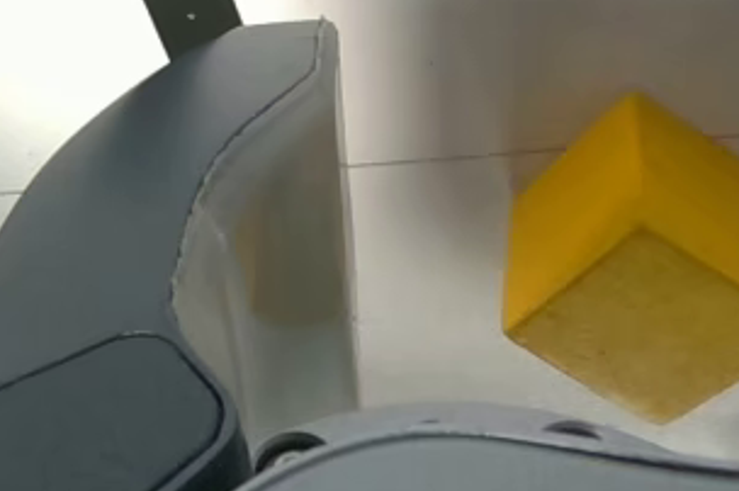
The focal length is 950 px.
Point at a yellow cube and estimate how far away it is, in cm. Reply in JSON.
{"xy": [655, 273], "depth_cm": 16.6}
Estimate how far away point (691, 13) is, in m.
0.178
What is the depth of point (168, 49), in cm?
20.7
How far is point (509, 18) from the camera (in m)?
0.186
